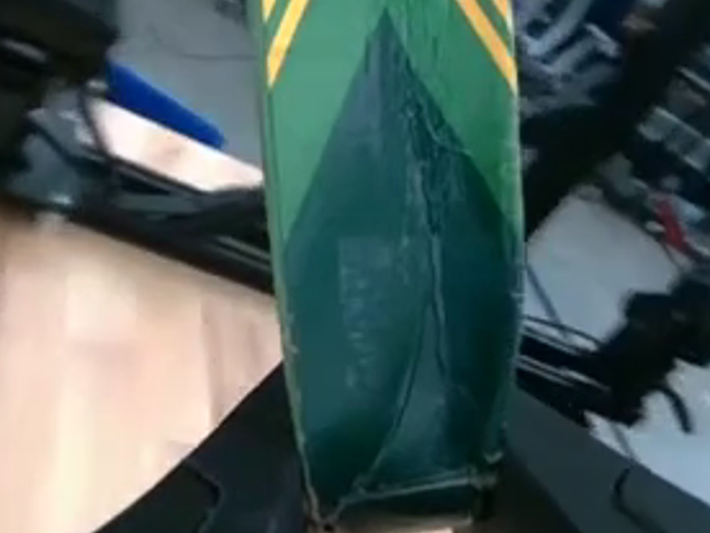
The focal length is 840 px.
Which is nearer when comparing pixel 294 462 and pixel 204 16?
pixel 294 462

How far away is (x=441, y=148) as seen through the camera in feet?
0.25

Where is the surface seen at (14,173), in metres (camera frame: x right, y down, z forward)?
(-0.211, -0.057, 0.502)

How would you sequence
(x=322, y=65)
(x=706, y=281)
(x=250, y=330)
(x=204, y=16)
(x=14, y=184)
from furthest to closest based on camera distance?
(x=204, y=16), (x=706, y=281), (x=250, y=330), (x=14, y=184), (x=322, y=65)

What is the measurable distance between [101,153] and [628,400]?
536mm

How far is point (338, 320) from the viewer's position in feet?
0.25

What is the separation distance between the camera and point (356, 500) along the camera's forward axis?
78 millimetres

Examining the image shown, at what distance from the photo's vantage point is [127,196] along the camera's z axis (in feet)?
1.82

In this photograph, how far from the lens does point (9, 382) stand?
1.353 feet

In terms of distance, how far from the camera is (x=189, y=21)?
3.36 metres

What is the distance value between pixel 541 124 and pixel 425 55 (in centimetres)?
52.1

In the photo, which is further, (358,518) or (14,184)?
(14,184)

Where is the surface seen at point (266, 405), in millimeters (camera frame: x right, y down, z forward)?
(-10, 15, 90)

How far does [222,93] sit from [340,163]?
9.933ft

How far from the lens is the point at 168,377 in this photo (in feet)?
1.58

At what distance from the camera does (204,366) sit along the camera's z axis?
0.51 metres

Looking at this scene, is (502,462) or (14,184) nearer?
(502,462)

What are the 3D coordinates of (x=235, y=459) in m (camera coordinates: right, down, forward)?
(-0.011, 0.018, 0.076)

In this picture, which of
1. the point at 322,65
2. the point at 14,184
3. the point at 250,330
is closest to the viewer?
the point at 322,65

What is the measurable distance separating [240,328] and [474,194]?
1.628 ft

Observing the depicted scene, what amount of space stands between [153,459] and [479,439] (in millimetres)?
378

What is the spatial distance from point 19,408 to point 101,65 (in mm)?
206

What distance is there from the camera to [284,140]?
0.07 meters
